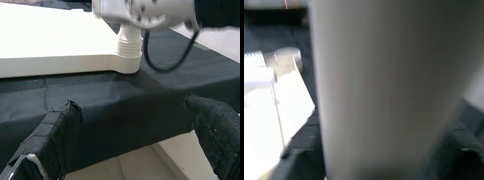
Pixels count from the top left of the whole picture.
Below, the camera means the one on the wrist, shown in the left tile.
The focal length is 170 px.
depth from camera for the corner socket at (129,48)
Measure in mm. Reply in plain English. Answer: That's 285 millimetres.
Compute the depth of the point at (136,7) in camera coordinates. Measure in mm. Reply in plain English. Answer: 183 millimetres, roughly.
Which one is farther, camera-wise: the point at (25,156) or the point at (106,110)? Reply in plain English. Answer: The point at (106,110) is deeper.
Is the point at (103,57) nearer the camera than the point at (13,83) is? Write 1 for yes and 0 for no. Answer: 0
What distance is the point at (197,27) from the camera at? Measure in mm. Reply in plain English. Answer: It's 155 millimetres away.
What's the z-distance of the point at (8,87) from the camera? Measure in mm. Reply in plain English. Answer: About 248 millimetres.
